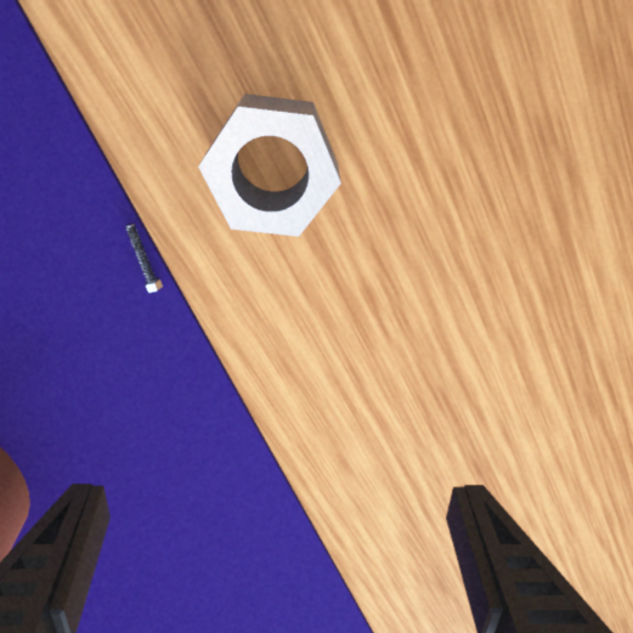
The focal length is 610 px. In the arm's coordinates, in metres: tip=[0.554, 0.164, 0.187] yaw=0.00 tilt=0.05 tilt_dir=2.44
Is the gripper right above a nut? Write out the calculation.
Nut: pixel (256, 201)
Going straight down, the gripper lands at: (292, 284)
Error right in the image ≈ -0.010 m
Error up in the image ≈ 0.031 m
Image right, in the arm's axes = (cos(yaw), sin(yaw)) = (cos(0.00), sin(0.00)) = (1.000, 0.000)
Image up, in the arm's axes = (-sin(yaw), cos(yaw)) = (0.000, 1.000)
Move = error right · image right + error up · image up = -0.010 · (1.000, 0.000) + 0.031 · (0.000, 1.000) = (-0.010, 0.031) m
Target = tip + move = (0.554, 0.164) + (-0.010, 0.031) = (0.544, 0.195) m
Distance to move = √((-0.010)² + 0.031²) = 0.033 m
Lined up (within 0.02 m)? 0.033 ≥ 0.02, so no
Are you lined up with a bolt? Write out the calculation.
Bolt: pixel (142, 258)
Going straight down, the gripper lands at: (292, 284)
Error right in the image ≈ -0.045 m
Error up in the image ≈ 0.011 m
Image right, in the arm's axes = (cos(yaw), sin(yaw)) = (cos(0.00), sin(0.00)) = (1.000, 0.000)
Image up, in the arm's axes = (-sin(yaw), cos(yaw)) = (0.000, 1.000)
Move = error right · image right + error up · image up = -0.045 · (1.000, 0.000) + 0.011 · (0.000, 1.000) = (-0.045, 0.011) m
Target = tip + move = (0.554, 0.164) + (-0.045, 0.011) = (0.509, 0.175) m
Distance to move = √((-0.045)² + 0.011²) = 0.046 m
Lined up (within 0.02 m)? 0.046 ≥ 0.02, so no
